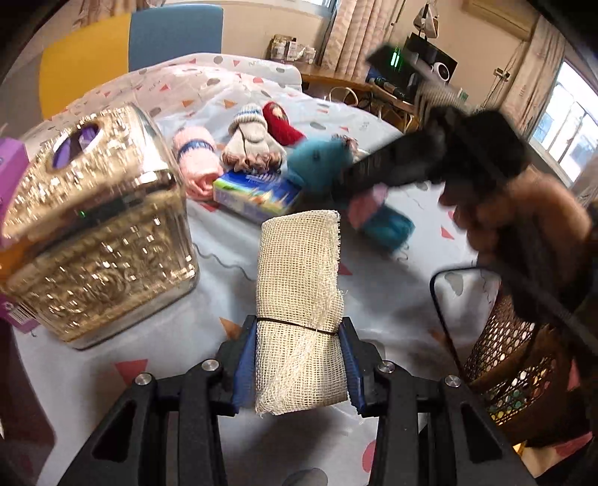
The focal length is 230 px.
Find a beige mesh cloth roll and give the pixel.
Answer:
(299,299)

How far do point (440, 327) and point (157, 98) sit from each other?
2.111ft

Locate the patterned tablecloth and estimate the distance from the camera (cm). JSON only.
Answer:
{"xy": [381, 299], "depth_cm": 18.4}

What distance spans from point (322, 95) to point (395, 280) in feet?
3.291

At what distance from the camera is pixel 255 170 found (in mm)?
212

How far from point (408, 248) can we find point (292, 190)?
0.138 metres

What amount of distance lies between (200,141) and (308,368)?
25.4cm

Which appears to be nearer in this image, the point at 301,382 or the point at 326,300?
the point at 301,382

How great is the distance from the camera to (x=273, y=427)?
113mm

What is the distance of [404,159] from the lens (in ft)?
0.391

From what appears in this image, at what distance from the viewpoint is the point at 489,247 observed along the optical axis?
4.38 inches

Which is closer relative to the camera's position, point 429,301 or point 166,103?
point 429,301

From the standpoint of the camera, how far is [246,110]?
0.877 ft

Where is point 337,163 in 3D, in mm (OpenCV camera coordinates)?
(36, -87, 190)

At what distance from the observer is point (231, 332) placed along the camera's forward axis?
0.145 metres

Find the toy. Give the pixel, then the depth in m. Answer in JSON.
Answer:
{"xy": [321, 165], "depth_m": 0.196}

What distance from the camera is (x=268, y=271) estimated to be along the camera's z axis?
12.8 cm

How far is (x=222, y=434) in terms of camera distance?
4.10 inches

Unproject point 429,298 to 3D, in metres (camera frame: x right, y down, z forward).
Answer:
(0.128, 0.036, 0.194)

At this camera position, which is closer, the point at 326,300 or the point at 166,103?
the point at 326,300
